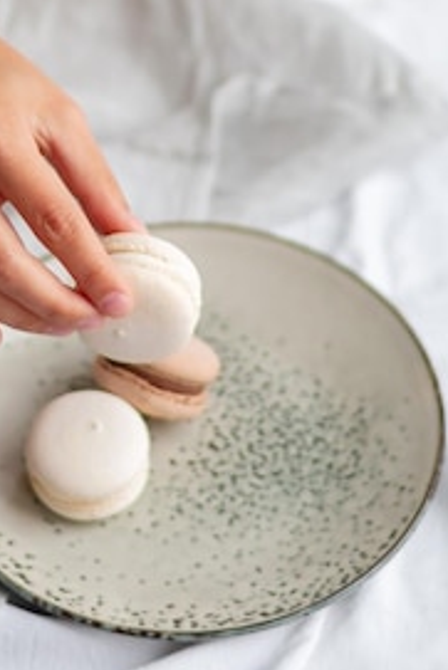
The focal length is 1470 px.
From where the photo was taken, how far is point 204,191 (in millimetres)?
951

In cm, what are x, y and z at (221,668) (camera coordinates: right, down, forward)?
(0, 16, 71)

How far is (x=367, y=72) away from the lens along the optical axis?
1.00 metres

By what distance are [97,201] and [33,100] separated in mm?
58

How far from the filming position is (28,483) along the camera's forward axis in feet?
2.56

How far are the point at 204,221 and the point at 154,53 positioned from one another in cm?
17

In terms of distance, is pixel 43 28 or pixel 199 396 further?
pixel 43 28

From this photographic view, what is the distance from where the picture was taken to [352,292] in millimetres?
869

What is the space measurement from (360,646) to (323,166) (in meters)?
0.36

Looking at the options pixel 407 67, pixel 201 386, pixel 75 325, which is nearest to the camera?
pixel 75 325

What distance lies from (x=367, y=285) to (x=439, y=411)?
0.34ft

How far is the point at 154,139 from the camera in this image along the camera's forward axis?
980 millimetres

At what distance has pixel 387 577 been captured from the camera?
76 centimetres

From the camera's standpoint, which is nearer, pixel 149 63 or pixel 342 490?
pixel 342 490

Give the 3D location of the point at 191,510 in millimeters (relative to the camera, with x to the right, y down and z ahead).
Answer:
(-17, 93, 777)

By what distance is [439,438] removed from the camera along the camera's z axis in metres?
0.79

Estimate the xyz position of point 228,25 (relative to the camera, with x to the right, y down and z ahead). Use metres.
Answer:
(0.00, -0.21, 1.02)

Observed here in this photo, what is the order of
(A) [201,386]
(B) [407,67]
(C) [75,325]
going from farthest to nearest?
(B) [407,67], (A) [201,386], (C) [75,325]

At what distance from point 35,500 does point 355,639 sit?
0.18m

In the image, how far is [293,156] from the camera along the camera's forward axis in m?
0.98

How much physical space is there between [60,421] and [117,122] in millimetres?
294

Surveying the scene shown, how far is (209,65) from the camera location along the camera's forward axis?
1018mm

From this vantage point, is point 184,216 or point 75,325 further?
point 184,216
